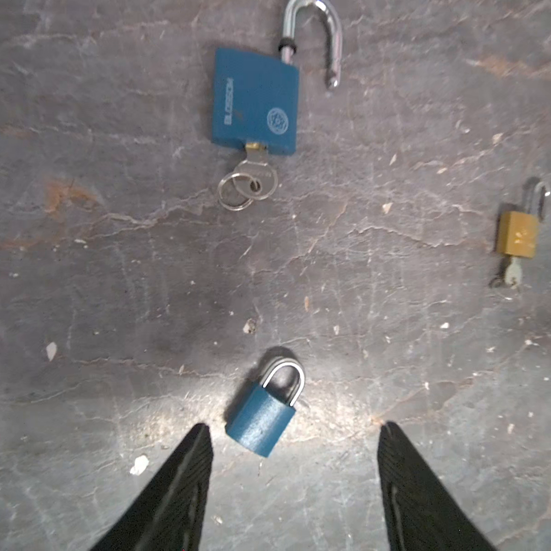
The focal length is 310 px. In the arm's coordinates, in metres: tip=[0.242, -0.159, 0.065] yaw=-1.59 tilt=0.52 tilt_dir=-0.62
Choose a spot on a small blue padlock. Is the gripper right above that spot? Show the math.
Small blue padlock: at (260, 419)
Going straight down, the gripper lands at: (252, 373)
Offset right in the picture ≈ 0.001 m
Offset up in the picture ≈ -0.017 m
Picture right, in the arm's axes = (cos(yaw), sin(yaw)) = (cos(-1.59), sin(-1.59)) = (-0.019, -1.000)
Picture up, in the arm's axes = (-sin(yaw), cos(yaw)) = (1.000, -0.019)
Move = offset right * picture right + offset up * picture up = 0.001 * (-0.019, -1.000) + (-0.017) * (1.000, -0.019) = (-0.017, -0.001) m
Goal = tip + move = (0.242, -0.159) + (-0.017, -0.001) = (0.225, -0.160) m
Distance to move = sqrt((-0.017)^2 + (-0.001)^2) = 0.017 m
Lined up (within 0.02 m)? 0.017 < 0.02, so yes
